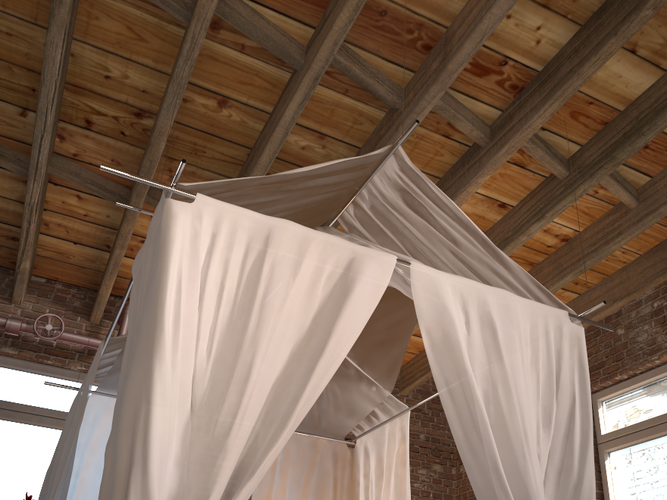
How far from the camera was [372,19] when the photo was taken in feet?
11.2

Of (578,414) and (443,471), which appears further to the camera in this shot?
(443,471)

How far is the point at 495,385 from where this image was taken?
8.12 ft

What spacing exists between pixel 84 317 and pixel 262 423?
12.7ft

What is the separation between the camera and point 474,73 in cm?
365

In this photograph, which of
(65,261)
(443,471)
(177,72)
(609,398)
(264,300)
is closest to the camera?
(264,300)

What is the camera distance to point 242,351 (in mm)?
2082

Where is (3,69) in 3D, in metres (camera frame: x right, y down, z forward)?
(-1.81, -0.98, 3.79)

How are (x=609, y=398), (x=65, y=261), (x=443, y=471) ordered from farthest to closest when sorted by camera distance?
(x=443, y=471), (x=65, y=261), (x=609, y=398)

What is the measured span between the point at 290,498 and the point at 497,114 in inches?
106

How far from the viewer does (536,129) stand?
3.59 m

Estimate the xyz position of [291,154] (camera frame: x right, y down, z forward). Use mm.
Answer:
(-262, -589, 4224)

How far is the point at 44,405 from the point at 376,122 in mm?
3359

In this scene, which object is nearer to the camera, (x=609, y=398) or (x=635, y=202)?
(x=635, y=202)

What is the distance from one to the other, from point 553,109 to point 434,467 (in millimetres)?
3940

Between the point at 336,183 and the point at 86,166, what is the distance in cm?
222

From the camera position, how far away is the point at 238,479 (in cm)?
198

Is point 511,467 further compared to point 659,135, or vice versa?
point 659,135

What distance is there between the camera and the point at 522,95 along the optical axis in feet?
12.2

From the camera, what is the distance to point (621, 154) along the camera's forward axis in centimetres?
371

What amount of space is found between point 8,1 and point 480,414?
118 inches

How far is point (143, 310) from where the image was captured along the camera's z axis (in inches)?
83.5

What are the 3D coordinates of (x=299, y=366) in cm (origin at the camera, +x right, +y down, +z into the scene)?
(-11, 39, 220)
